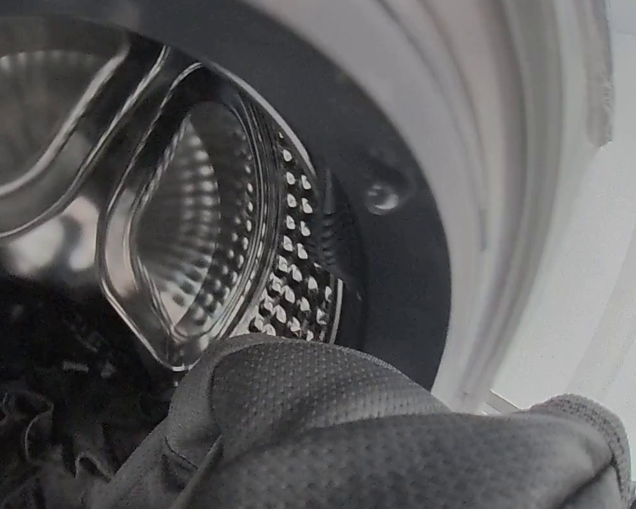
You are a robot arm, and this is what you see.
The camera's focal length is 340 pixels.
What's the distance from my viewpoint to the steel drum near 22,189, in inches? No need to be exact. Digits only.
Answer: 8
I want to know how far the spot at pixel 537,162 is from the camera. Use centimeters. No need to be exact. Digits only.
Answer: 14
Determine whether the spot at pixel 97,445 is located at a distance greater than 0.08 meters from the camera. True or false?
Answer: true
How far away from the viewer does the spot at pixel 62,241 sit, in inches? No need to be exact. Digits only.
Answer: 9
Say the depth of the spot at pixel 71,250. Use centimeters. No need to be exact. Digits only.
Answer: 24
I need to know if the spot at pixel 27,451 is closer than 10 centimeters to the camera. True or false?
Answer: false
